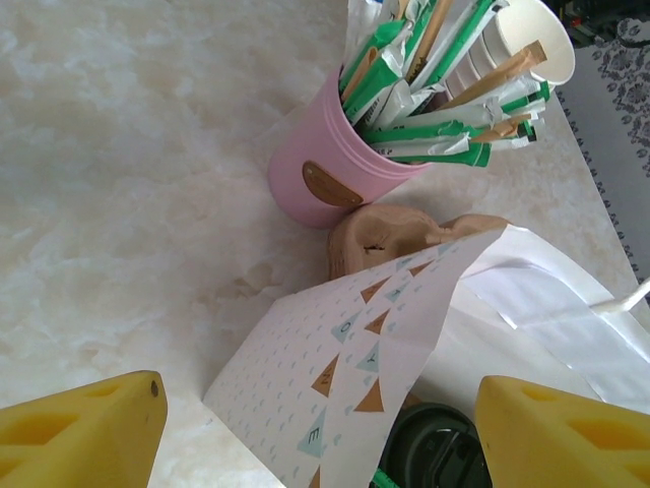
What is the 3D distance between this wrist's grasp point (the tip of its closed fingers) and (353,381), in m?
0.04

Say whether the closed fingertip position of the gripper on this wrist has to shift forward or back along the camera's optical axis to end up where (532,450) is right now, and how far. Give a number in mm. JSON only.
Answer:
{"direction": "back", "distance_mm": 22}

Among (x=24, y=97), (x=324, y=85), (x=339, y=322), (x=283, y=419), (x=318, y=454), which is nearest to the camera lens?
(x=318, y=454)

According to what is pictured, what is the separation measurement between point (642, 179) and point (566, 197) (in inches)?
6.43

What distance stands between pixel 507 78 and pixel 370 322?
217mm

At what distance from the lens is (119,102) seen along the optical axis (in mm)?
365

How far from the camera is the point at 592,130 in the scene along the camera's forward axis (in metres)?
0.69

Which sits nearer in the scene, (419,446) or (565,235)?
(419,446)

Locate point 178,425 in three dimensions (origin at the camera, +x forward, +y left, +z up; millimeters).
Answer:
(321, 113, -144)

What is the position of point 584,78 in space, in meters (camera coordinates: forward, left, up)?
(0.681, -0.459, 0.291)

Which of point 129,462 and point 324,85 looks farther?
point 324,85

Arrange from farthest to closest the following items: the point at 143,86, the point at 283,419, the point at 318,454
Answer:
the point at 143,86
the point at 283,419
the point at 318,454

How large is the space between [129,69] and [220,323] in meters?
0.26

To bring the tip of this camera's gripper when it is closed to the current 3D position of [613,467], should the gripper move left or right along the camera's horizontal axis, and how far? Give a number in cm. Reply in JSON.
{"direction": "right", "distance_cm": 4.1}

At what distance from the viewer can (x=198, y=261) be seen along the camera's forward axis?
1.178 feet

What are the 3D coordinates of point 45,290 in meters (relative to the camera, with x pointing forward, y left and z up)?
(0.307, 0.212, -0.033)

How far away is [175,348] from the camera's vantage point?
335 mm

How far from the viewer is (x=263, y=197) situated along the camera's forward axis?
40.1 cm

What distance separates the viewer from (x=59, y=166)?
13.07 inches

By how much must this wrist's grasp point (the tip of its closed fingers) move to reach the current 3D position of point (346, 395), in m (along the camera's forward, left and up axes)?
(0.039, -0.009, -0.015)

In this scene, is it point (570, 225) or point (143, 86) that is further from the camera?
point (570, 225)

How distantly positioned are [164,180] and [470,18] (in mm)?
280

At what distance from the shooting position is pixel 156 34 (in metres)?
0.40

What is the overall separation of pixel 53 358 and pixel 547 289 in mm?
331

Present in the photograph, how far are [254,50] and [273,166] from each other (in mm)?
147

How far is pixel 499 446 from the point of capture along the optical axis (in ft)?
0.28

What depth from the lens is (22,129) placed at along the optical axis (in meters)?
0.33
